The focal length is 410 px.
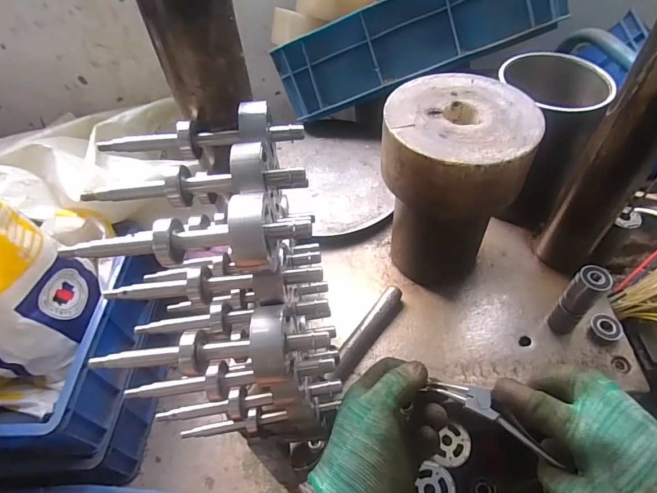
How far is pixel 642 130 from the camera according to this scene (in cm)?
35.9

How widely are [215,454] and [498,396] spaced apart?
66.5 cm

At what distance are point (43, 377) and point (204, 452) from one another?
317 mm

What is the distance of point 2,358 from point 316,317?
569mm

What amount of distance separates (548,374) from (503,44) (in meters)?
0.482

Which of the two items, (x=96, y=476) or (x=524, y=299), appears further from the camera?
(x=96, y=476)

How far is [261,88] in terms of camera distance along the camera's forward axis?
968 millimetres

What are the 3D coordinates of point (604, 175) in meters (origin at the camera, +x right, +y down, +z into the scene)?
(0.290, -0.075, 0.410)

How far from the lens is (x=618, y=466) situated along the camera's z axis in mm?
261

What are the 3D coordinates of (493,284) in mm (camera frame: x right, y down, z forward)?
(214, 48, 513)

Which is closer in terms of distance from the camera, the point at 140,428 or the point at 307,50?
the point at 307,50

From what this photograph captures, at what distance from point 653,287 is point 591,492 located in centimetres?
37.1

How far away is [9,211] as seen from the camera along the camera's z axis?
0.627 m

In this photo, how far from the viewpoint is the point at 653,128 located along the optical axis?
14.01 inches

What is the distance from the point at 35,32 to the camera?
2.887 ft

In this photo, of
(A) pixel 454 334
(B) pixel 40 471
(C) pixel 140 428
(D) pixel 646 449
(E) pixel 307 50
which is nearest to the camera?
(D) pixel 646 449

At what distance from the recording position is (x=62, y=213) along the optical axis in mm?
796

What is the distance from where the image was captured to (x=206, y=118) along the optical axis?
347 mm

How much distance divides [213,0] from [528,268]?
465 millimetres

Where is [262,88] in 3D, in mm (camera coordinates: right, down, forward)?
(-152, -371, 968)

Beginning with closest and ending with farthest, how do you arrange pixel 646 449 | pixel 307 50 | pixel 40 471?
pixel 646 449
pixel 307 50
pixel 40 471

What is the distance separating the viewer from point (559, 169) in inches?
20.10

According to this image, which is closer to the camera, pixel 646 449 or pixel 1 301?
pixel 646 449
